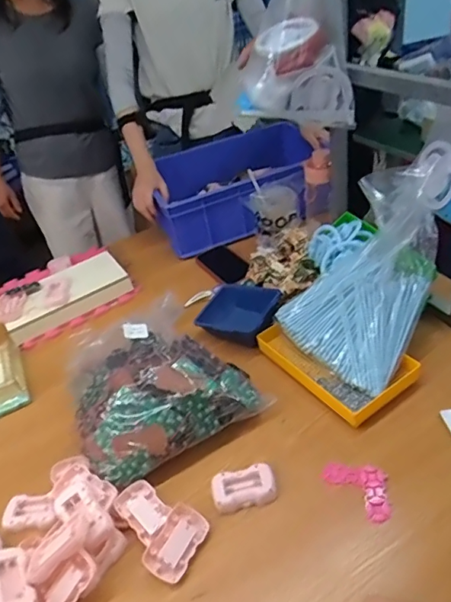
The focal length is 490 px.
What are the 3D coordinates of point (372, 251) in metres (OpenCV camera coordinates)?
(0.248, -0.083, 0.820)

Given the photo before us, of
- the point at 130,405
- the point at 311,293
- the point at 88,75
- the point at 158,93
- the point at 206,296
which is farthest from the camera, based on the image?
the point at 88,75

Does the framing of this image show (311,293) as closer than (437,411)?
No

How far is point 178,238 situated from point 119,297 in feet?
0.647

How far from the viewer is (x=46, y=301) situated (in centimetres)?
102.3

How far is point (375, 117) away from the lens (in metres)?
1.382

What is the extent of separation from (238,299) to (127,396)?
0.332 metres

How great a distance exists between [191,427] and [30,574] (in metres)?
0.265

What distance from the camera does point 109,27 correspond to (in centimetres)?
112.2

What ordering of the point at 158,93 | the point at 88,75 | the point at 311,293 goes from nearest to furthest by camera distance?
the point at 311,293, the point at 158,93, the point at 88,75

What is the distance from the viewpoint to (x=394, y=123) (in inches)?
53.34

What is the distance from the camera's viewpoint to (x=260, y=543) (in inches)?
24.42

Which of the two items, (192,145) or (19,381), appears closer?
(19,381)

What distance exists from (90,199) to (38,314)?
0.700m

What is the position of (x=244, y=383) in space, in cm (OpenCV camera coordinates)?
(3.1, 13.3, 78.1)

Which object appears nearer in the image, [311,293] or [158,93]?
[311,293]

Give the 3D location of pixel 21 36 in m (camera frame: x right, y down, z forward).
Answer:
(-0.536, -0.694, 1.326)

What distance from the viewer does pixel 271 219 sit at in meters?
1.045

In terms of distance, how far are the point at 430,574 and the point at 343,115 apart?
663 millimetres

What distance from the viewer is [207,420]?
72.5 cm

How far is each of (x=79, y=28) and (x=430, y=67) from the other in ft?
3.071

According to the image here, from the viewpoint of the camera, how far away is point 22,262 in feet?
6.843

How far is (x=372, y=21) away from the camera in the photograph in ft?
3.738
